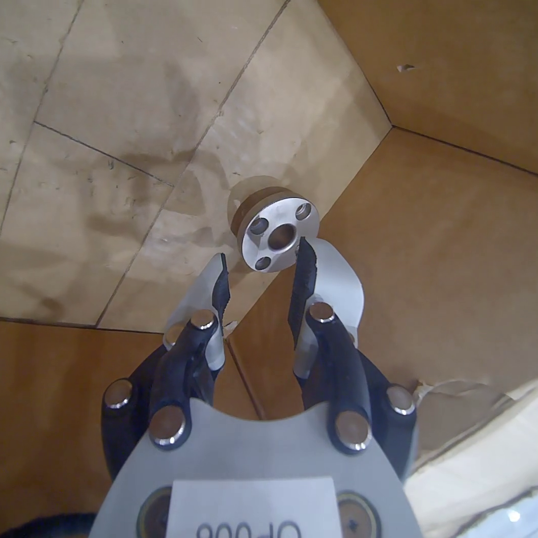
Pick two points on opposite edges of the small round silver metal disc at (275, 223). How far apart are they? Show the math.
Real span ≈ 5.2 cm
Opposite edges: (245, 261), (299, 195)
Apparent span = √((299 - 245)² + (261 - 195)²) = 85 px
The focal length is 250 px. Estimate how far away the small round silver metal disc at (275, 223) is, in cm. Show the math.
Depth = focal length × real span / apparent span = 250 × 5.2 / 85 = 15.3 cm
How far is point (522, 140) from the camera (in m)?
0.095
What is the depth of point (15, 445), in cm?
9.8
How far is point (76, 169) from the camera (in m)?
0.106
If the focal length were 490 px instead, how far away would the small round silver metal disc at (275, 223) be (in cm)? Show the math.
Depth = focal length × real span / apparent span = 490 × 5.2 / 85 = 30.0 cm
